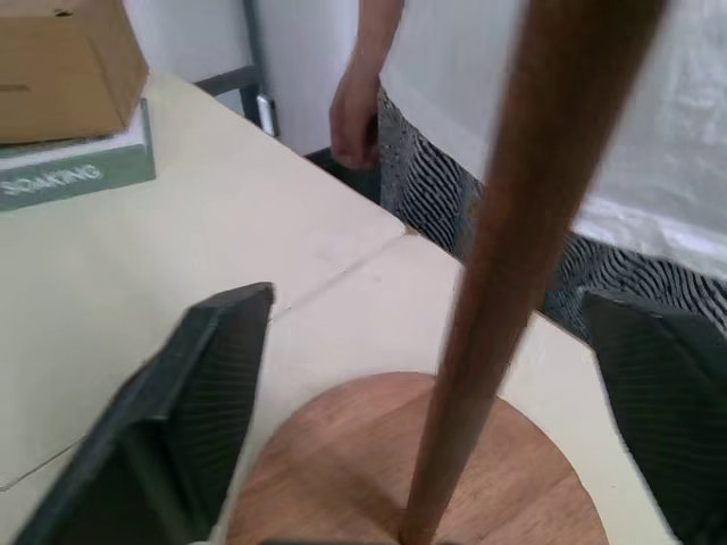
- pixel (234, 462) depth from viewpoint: 7.6 centimeters
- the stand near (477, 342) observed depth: 7.1 centimeters
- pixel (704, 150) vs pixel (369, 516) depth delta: 7.7 centimeters
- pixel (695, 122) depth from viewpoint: 23.4 centimeters
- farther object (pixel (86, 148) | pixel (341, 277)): Pixel (86, 148)
